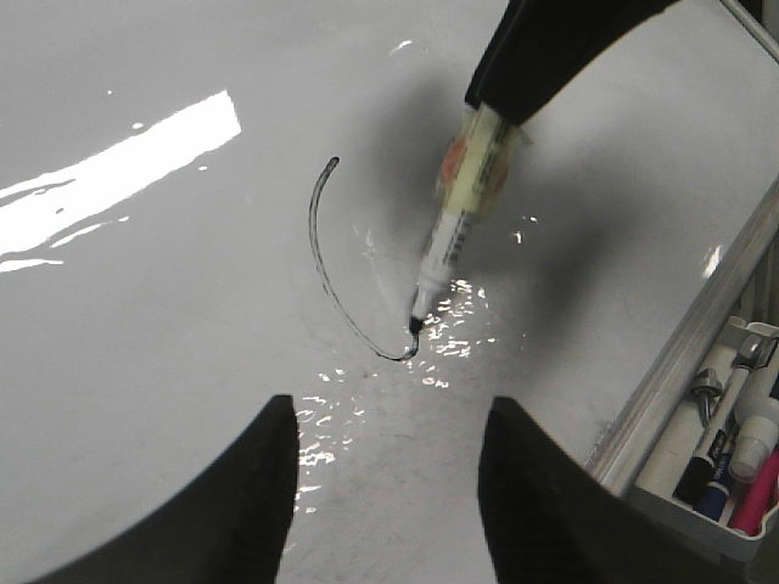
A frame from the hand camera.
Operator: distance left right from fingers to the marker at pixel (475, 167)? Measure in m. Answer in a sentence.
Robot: The side offset from the fingertips to the marker at pixel (475, 167) works out to 0.04 meters right.
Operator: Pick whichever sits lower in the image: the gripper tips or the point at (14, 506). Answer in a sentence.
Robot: The point at (14, 506) is lower in the image.
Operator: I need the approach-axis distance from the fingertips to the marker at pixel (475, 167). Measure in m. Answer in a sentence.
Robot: In the gripper's forward direction, the gap from the tips to the marker at pixel (475, 167) measures 0.14 meters.
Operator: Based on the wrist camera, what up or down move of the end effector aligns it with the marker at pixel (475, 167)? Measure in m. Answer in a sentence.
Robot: In the gripper's own frame, the marker at pixel (475, 167)'s up/down displacement from the approach line is 0.03 meters up.
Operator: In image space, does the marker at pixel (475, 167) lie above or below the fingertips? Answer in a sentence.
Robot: The marker at pixel (475, 167) appears above the fingertips in the picture.
